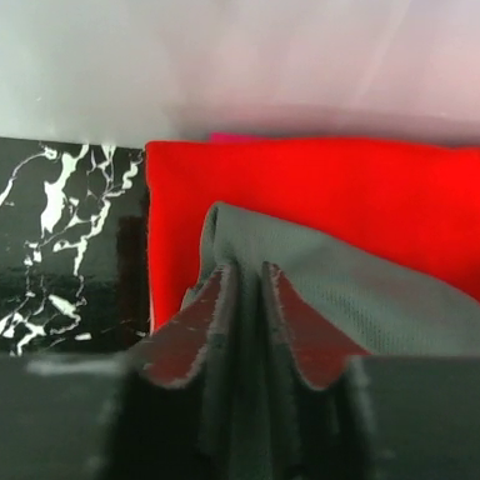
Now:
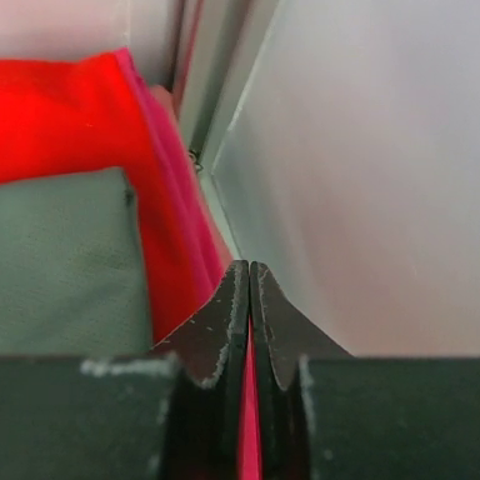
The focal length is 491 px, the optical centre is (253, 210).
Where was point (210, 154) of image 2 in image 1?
out of view
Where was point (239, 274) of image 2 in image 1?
on the gripper
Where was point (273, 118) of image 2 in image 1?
out of view
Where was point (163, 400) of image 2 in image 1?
on the gripper
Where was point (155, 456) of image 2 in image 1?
on the gripper
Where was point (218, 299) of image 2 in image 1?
on the gripper
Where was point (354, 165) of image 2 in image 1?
out of view
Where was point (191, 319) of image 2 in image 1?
on the gripper
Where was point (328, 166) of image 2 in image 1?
out of view
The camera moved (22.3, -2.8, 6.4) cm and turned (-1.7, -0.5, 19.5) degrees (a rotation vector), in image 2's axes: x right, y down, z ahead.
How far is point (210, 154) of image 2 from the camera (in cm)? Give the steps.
Match in image 1: out of view, so can't triangulate
Depth by eye ≈ 25.8 cm
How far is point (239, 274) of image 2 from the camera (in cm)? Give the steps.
Match in image 1: it moves with the camera, so can't triangulate
Depth by eye ≈ 13.4 cm
